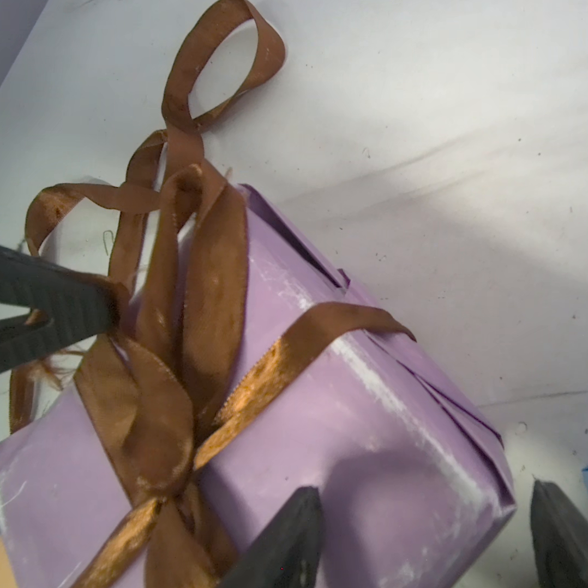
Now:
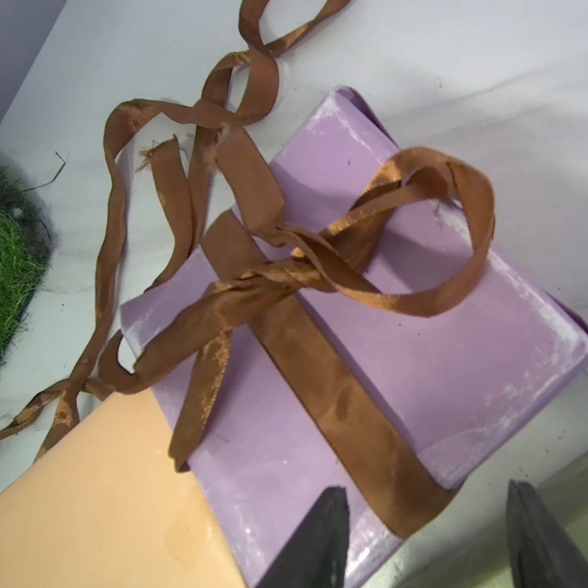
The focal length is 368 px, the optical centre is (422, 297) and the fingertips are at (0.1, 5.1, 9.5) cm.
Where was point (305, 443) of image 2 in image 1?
out of view
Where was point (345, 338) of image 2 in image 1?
[227, 490]
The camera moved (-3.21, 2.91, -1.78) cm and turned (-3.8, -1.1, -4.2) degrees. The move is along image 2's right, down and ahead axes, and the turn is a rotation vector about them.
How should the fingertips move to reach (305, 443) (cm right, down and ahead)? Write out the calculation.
In image 1: out of view, so can't triangulate
Depth by eye: about 12.2 cm
Right of the camera: about -3.9 cm
Down from the camera: about 4.5 cm
From the fingertips = (right, down, depth) - fingertips = (-3.9, 4.5, 12.2) - (0.1, 5.1, 9.5) = (-4.0, -0.6, 2.7) cm
Between the fingers? no
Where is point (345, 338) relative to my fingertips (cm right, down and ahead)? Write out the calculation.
In image 1: (227, 490)
Lens distortion: small
Without the rotation = (227, 490) rotated by (3.8, 1.1, 4.2) degrees = (230, 444)
Shift in x = 230 - 345 = -115 px
Pixels from centre = 230 - 422 = -192 px
Depth = (focal length * move right - pixels from centre * move ahead) / shift = (368 * (-3.21) - (-192) * (-1.78)) / (-115) = (-1181.28 - 341.76) / (-115) = -1523.04 / (-115) = 13.2 cm
Right of the camera = (x - centre x) * depth / focal length = (345 - 422) * 13.2 / 368 = -2.8 cm
Down from the camera = (y - centre y) * depth / focal length = (338 - 297) * 13.2 / 368 = 1.5 cm
From the fingertips = (right, down, depth) - fingertips = (-2.8, 1.5, 13.2) - (0.1, 5.1, 9.5) = (-2.9, -3.6, 3.7) cm
Between the fingers? no
